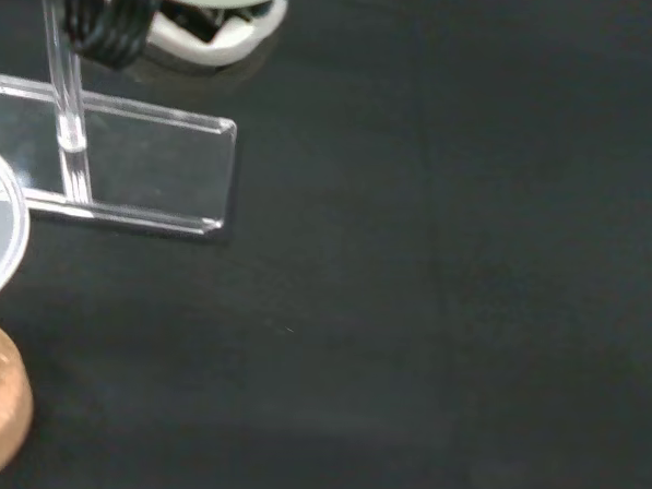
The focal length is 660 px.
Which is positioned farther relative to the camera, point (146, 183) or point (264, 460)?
point (146, 183)

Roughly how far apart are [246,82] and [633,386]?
346 mm

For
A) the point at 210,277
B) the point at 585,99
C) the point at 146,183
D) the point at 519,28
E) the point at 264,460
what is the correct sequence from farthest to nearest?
1. the point at 519,28
2. the point at 585,99
3. the point at 146,183
4. the point at 210,277
5. the point at 264,460

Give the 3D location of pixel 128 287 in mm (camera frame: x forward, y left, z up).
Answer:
(386, 114, -25)

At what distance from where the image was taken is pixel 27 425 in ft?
1.073

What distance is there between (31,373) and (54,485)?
0.060 m

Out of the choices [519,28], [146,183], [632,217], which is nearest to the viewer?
[146,183]

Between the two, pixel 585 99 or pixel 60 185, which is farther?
pixel 585 99

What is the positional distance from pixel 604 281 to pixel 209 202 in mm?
280

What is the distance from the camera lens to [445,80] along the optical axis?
57.7 cm

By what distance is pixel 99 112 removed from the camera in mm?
459

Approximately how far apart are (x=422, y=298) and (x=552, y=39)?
364 mm

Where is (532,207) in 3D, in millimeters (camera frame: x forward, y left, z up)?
(503, -155, 28)

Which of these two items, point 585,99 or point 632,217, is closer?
point 632,217

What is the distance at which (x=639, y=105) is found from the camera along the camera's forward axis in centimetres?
62.0

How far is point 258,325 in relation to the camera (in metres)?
0.389

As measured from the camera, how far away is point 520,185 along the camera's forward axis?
1.694ft

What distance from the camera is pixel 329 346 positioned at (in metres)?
0.392

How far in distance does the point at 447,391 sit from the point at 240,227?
16.3 centimetres

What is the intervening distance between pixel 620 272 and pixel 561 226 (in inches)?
2.03

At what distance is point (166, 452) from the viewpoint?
1.100ft

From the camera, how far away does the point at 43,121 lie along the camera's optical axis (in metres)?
0.442

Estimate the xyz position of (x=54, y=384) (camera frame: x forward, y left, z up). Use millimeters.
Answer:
(343, 139, -72)
